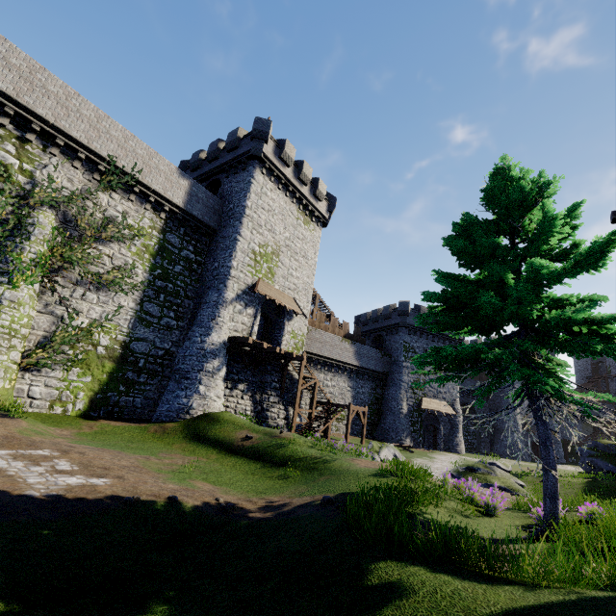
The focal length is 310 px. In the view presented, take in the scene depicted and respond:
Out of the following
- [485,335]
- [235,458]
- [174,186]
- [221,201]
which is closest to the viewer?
[485,335]

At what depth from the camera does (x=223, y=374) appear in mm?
19688

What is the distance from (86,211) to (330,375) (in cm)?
2493

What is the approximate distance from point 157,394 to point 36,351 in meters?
6.84

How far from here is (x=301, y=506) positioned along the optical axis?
24.9 feet

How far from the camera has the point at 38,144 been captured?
15.4 meters

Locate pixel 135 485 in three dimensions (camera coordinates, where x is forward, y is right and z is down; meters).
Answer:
(7.82, -4.39, 4.51)

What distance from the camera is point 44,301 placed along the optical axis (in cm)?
1529

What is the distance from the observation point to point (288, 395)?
81.5 ft

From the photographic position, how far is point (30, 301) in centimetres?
1430

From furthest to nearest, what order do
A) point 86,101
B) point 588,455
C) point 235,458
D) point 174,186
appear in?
point 588,455, point 174,186, point 86,101, point 235,458

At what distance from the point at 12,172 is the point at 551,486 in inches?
924

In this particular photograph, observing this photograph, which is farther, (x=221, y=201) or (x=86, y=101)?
(x=221, y=201)

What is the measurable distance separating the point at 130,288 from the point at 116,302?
112cm

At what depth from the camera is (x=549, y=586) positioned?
3.71 metres

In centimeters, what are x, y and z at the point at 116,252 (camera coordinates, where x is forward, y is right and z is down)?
(1811, -1123, -325)

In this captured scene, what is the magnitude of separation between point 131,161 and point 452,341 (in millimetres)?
40407

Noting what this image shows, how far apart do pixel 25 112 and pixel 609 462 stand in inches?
1789

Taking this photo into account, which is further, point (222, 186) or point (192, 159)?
point (192, 159)

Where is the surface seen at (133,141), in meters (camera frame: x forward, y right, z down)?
(18.77, -10.64, -10.17)

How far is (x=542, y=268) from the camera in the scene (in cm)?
681

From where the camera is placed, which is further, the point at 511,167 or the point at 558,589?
the point at 511,167

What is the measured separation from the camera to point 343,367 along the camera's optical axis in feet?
112
